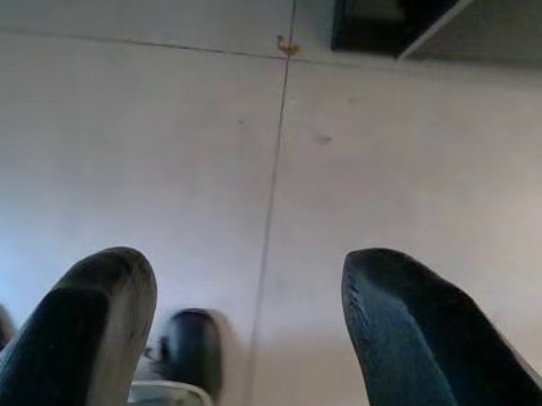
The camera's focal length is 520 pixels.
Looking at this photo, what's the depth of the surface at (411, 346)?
Looks like 7.3 centimetres.
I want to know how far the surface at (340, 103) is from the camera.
It's about 66.2 centimetres away.
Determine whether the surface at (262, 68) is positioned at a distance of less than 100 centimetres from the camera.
yes
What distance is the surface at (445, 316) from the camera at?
The depth is 7.3 centimetres.
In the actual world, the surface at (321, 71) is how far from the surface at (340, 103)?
Close to 4.6 centimetres.
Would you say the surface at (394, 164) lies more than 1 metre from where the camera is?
no
